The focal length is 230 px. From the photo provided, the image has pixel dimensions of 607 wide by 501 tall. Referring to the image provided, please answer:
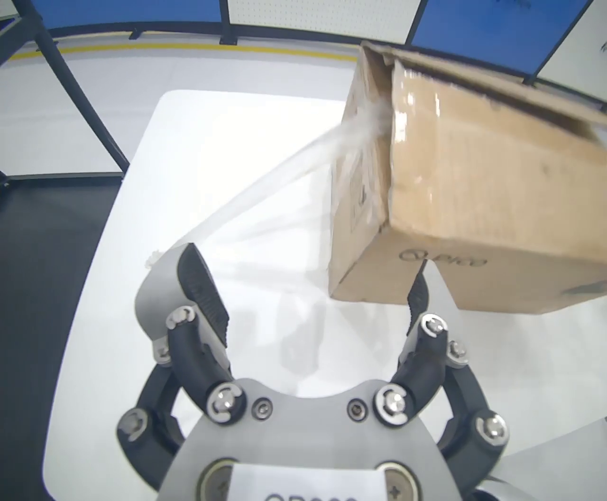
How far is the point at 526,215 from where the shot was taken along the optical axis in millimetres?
143

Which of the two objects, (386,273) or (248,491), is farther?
(386,273)

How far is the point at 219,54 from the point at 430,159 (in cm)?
220.8

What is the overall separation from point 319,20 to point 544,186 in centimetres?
232.8

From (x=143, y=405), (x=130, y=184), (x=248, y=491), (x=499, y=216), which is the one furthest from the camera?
(x=130, y=184)

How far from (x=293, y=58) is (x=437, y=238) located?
2.206 meters

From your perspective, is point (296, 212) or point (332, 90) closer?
point (296, 212)

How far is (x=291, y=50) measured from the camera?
177.8cm

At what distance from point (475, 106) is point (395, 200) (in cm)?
11.7

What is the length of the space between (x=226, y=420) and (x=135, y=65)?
7.431ft

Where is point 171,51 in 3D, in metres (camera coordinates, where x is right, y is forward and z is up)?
(-1.021, 1.578, 1.484)

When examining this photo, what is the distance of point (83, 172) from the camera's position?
21.08 inches

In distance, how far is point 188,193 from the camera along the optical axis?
31.5 centimetres

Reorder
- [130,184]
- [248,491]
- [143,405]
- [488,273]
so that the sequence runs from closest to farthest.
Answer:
[248,491], [143,405], [488,273], [130,184]

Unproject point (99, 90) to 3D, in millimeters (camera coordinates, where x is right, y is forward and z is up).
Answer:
(-1313, 1303, 1004)

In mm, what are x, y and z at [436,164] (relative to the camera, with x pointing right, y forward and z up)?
(81, 142, 55)

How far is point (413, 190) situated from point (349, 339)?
179 millimetres

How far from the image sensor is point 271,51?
173.3cm

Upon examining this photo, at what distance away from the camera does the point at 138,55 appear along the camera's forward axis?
1513mm

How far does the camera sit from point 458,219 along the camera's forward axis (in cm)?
13.5

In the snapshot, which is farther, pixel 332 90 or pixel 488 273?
pixel 332 90

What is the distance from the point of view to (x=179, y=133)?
0.363 meters

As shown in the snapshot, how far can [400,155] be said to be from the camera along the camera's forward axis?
138 mm
